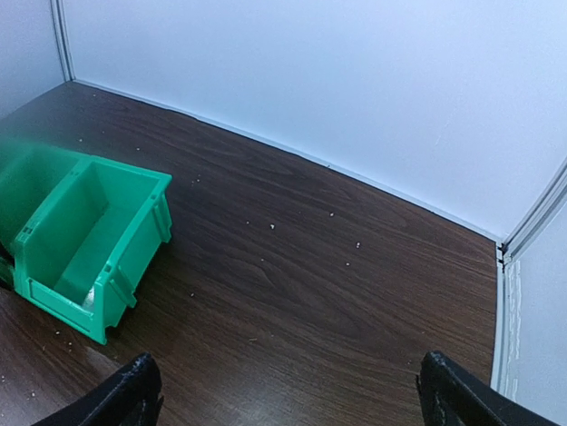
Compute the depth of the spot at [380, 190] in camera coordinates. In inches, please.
The spot at [380, 190] sits about 18.6 inches away.

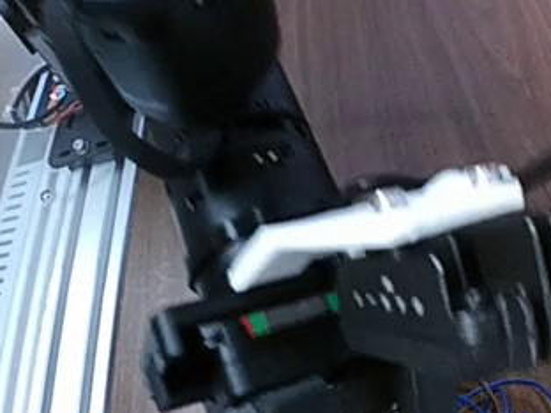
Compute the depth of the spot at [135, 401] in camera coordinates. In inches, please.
The spot at [135, 401] sits about 12.9 inches away.

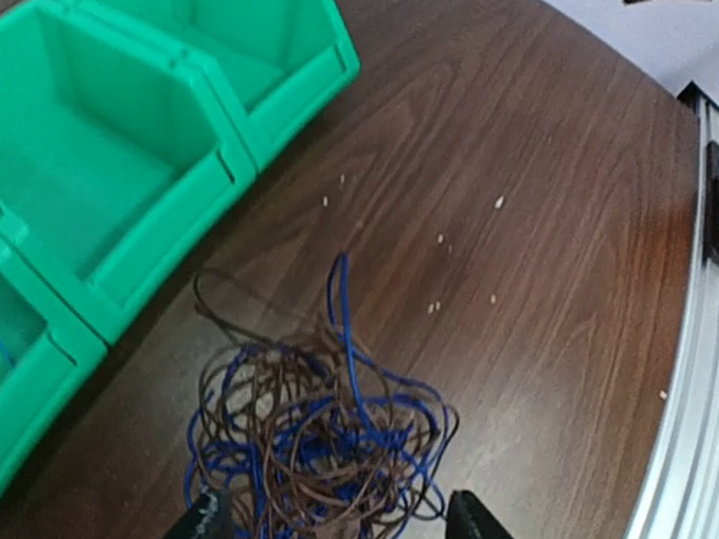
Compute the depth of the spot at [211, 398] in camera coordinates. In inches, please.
The spot at [211, 398] sits about 8.8 inches away.

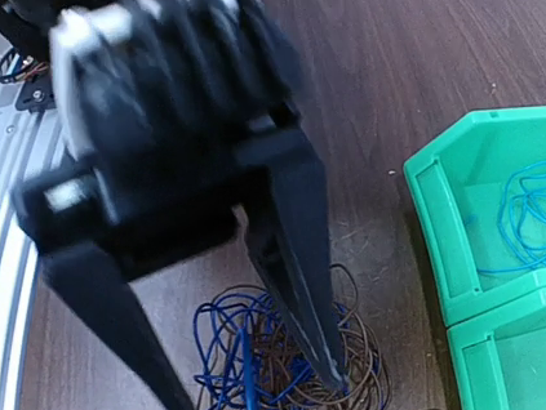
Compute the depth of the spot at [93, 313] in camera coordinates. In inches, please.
The spot at [93, 313] sits about 4.5 inches away.

